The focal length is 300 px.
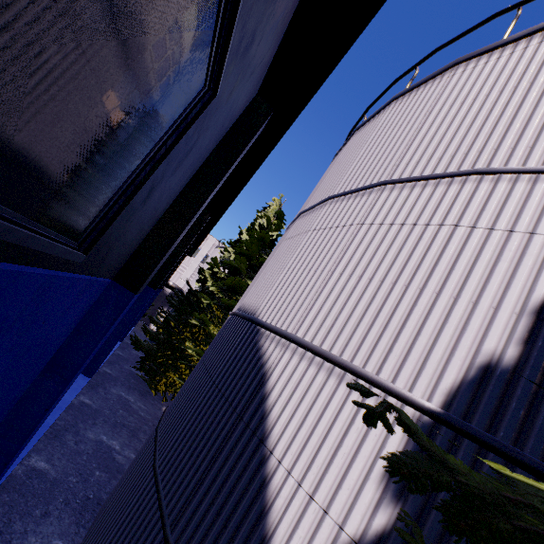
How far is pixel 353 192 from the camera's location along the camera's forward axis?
19.5 feet

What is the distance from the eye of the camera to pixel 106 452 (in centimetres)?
968

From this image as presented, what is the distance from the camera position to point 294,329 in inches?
183

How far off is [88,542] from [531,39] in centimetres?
1186

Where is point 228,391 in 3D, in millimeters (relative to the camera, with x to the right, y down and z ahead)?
(-715, 1992, 4934)

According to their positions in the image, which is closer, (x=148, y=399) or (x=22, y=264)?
(x=22, y=264)

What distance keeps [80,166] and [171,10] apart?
1.23 m

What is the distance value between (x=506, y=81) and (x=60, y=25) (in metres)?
5.98

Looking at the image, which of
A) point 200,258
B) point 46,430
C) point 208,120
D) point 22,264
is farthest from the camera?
point 200,258

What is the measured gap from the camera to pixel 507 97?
4.59 metres

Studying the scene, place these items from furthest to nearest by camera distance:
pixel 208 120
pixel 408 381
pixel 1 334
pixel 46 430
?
pixel 46 430 > pixel 208 120 > pixel 408 381 > pixel 1 334

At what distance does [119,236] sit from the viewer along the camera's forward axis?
4100 mm

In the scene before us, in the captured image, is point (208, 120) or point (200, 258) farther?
point (200, 258)

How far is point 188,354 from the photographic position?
1865 centimetres

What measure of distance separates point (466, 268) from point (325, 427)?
242 centimetres

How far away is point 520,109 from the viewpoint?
4301 mm

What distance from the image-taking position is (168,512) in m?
4.19

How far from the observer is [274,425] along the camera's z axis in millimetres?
3839

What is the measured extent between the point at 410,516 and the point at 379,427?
0.72 m

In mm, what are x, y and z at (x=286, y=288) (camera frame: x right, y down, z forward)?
(270, 319, 5620)

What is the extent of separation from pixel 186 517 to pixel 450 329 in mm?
4071

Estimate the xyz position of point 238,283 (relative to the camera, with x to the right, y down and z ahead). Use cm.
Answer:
(-205, 76, 1839)

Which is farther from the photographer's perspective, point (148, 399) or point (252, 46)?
point (148, 399)
